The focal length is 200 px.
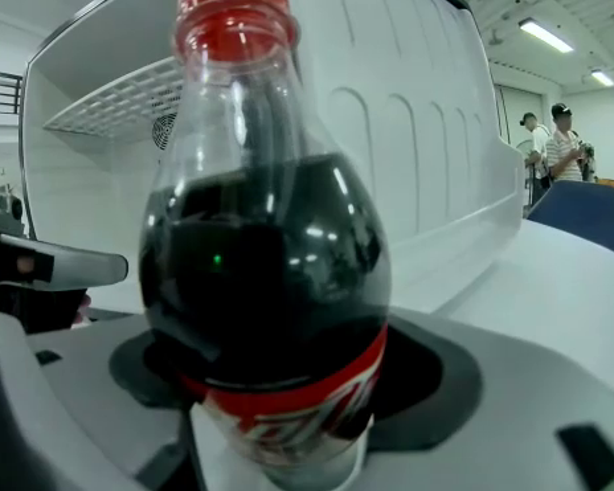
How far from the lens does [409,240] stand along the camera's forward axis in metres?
0.194

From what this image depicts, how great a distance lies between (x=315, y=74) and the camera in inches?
4.27

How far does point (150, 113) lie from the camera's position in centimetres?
25.3

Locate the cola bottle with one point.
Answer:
(265,266)

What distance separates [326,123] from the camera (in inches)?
5.09

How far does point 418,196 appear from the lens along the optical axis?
186 millimetres

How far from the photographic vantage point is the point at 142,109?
229 millimetres

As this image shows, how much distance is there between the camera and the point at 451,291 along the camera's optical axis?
0.580 feet

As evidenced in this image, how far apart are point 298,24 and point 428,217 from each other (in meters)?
0.213

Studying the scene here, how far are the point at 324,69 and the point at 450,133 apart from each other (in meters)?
0.172

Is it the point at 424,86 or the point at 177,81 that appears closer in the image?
the point at 424,86

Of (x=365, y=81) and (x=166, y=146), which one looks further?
(x=166, y=146)

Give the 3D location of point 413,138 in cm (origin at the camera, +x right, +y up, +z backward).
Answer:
(10.6, 10.0, -16.5)

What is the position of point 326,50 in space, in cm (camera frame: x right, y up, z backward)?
(1.7, 14.2, -10.6)

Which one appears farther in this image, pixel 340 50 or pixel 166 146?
pixel 166 146

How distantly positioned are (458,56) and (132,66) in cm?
52.6

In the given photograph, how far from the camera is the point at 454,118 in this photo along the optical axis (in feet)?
0.590

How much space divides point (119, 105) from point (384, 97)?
1.239 ft
